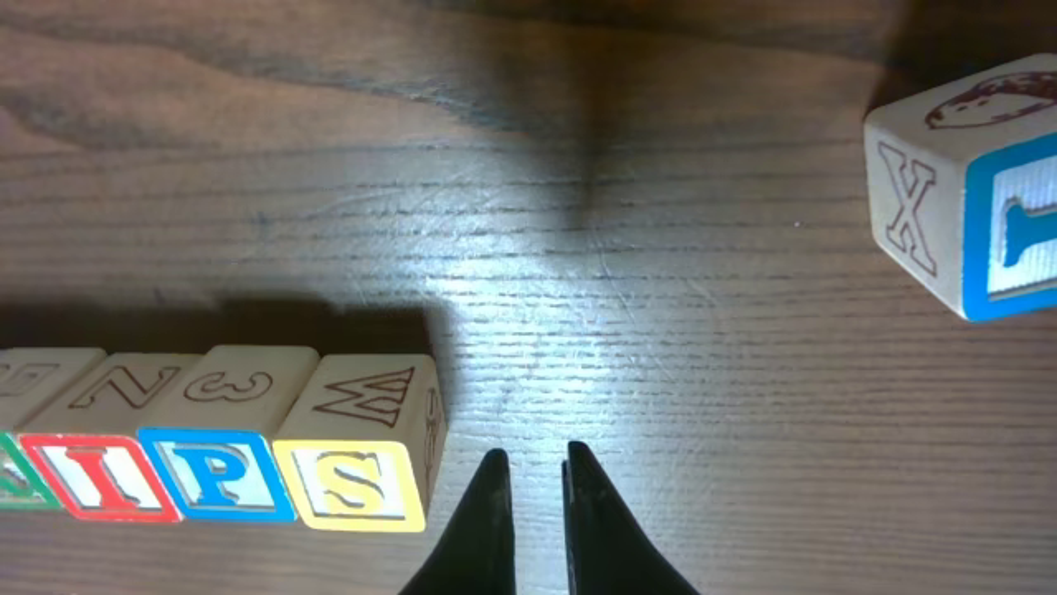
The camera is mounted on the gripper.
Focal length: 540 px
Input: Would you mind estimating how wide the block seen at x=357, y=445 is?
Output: 4 centimeters
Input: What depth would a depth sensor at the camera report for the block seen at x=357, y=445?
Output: 11 centimeters
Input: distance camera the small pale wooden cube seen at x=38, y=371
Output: 14 centimeters
